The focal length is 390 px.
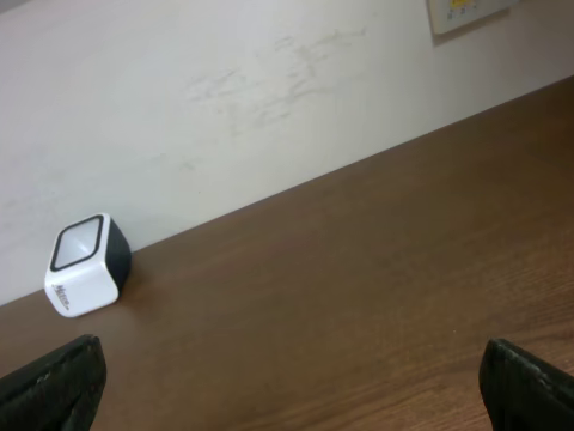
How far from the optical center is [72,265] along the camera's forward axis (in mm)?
510

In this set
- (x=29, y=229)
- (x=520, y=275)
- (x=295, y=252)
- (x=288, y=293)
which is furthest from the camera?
(x=29, y=229)

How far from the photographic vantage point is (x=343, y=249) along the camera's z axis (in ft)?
1.450

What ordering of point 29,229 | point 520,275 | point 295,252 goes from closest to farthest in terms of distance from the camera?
point 520,275, point 295,252, point 29,229

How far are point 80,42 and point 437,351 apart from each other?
0.559 metres

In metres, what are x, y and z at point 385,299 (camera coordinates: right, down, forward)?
(0.090, 0.076, 0.351)

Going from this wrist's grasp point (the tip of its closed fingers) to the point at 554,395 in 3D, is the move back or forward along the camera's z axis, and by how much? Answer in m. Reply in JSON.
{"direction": "back", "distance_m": 0.026}

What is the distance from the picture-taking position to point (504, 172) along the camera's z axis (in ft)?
1.510

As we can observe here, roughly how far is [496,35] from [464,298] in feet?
1.566

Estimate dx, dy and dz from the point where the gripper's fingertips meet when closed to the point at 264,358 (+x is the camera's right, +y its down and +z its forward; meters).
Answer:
(-0.020, 0.091, 0.246)

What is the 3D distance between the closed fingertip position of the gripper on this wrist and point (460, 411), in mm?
205

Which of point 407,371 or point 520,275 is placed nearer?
point 407,371

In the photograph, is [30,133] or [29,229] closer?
[30,133]

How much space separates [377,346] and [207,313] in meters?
0.200

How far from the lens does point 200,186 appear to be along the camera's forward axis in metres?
0.622

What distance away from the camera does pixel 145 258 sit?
612 millimetres

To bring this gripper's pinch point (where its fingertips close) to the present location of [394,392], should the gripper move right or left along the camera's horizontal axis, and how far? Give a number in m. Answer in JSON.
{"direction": "right", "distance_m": 0.075}

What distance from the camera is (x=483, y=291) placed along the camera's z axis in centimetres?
31.8

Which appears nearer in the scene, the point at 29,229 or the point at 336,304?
the point at 336,304

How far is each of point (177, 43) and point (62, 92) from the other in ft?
0.572

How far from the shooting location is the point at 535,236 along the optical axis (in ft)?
1.152

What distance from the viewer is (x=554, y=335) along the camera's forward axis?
0.263 meters

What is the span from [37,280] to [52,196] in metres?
0.159

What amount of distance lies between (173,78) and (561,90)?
0.599 m

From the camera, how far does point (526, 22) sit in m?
0.591

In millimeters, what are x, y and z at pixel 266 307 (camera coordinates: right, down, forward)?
(-22, 95, 403)

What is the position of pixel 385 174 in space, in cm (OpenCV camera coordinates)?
(14.5, -6.0, 56.8)
